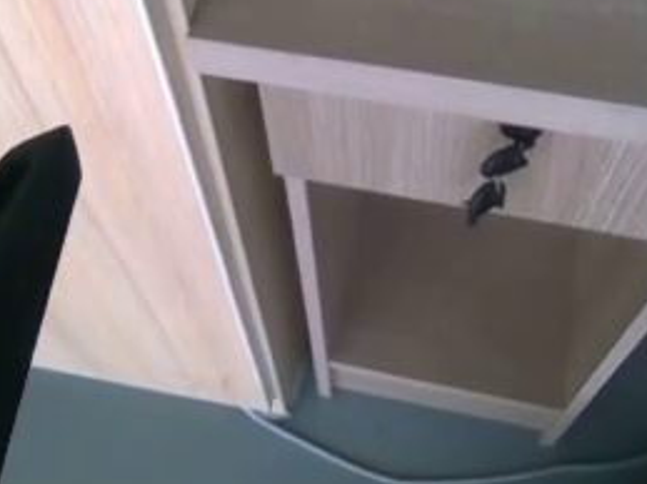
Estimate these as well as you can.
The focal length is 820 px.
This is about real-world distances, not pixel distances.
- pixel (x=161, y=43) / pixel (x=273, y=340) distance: 496 mm
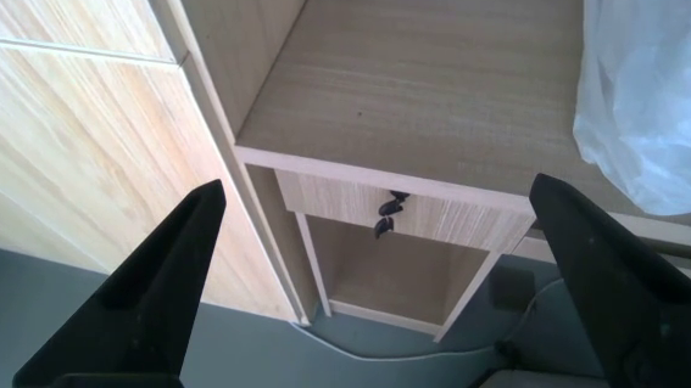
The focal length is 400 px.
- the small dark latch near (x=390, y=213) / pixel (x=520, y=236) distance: 161 mm
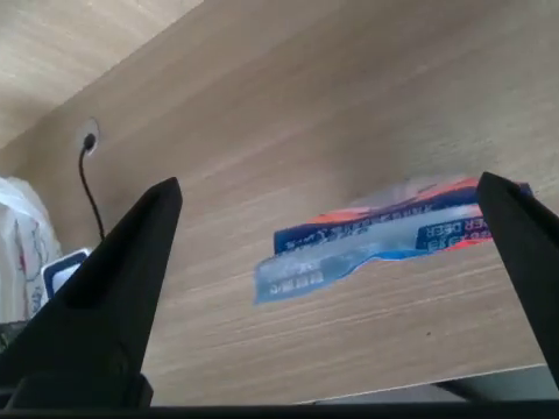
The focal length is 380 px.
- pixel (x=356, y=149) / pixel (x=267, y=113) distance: 119 mm
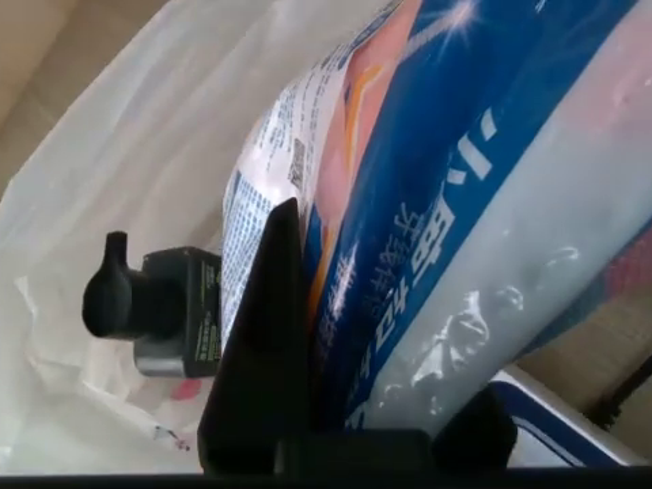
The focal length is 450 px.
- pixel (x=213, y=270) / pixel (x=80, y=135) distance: 97 mm
